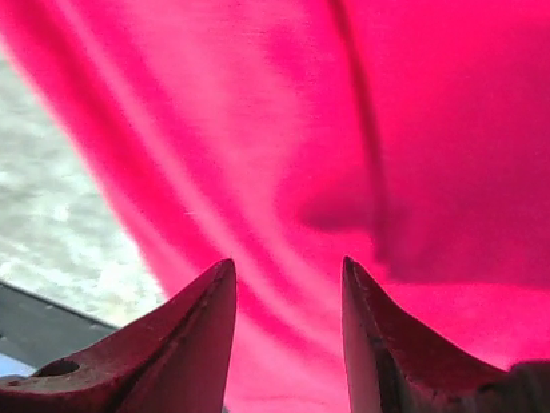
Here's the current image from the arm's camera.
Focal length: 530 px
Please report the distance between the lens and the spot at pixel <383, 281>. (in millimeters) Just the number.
159
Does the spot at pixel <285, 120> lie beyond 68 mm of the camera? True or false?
True.
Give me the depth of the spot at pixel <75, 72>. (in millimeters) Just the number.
154
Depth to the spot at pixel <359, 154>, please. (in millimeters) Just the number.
130
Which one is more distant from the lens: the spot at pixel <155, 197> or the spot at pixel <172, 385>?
spot at pixel <155, 197>
